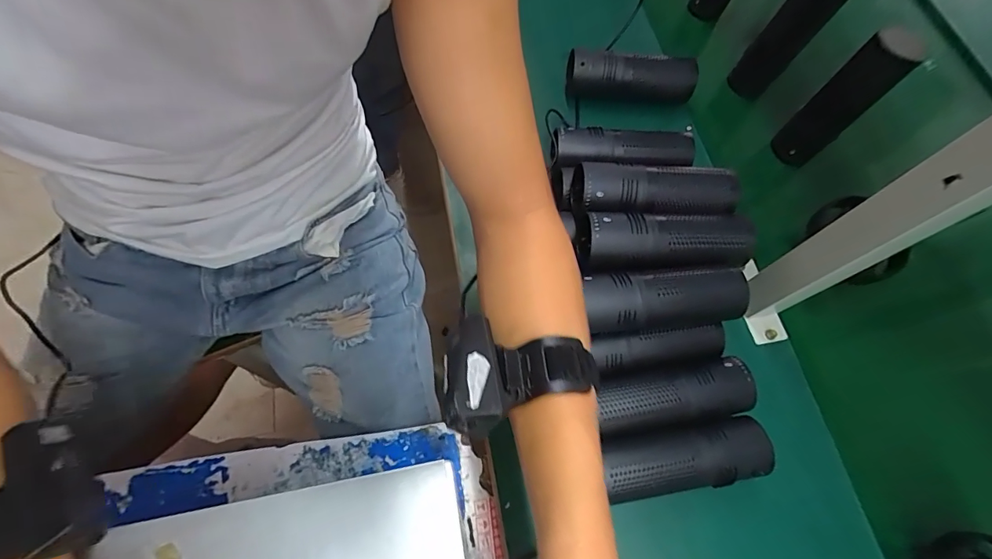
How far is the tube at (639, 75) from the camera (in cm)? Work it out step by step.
Endpoints: (565, 73), (697, 80)
Actual size ≈ 17.6 cm
Apparent size = sqrt((697 - 565)^2 + (80 - 73)^2) = 132 px
Focal length ≈ 450 px
Distance = focal length * actual size / apparent size = 450 * 17.6 / 132 = 60.0 cm
